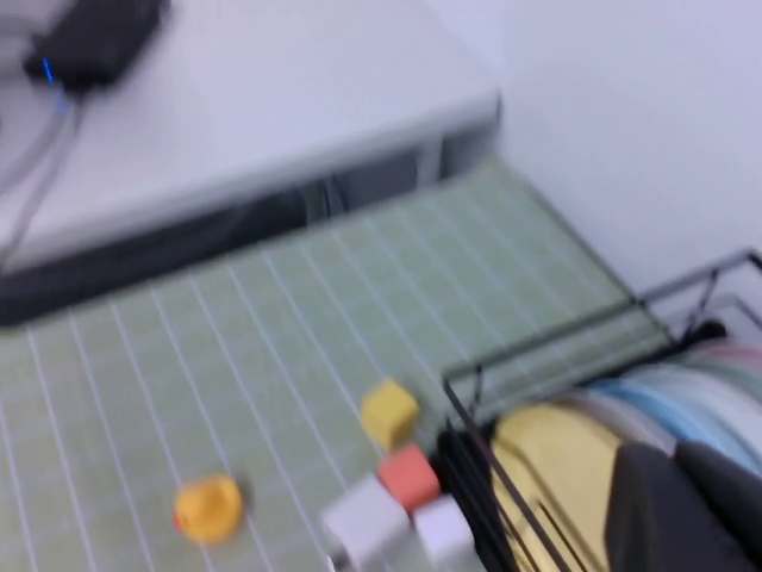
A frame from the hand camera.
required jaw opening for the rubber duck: 2 inches
